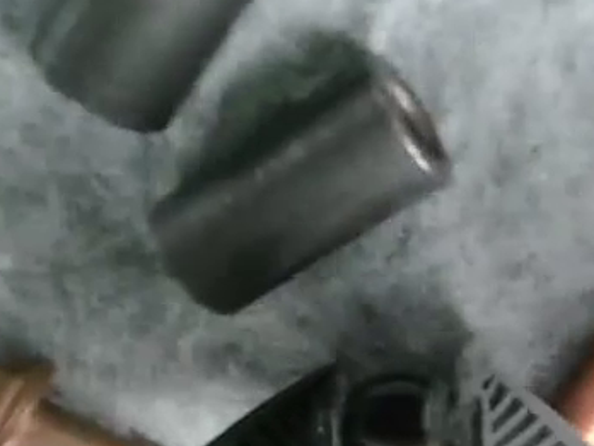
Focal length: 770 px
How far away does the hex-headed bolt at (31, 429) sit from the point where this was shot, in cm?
11.7 cm or so.

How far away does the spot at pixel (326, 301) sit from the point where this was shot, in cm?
10.2 cm or so.

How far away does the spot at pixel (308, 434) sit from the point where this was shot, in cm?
10.7 cm or so.

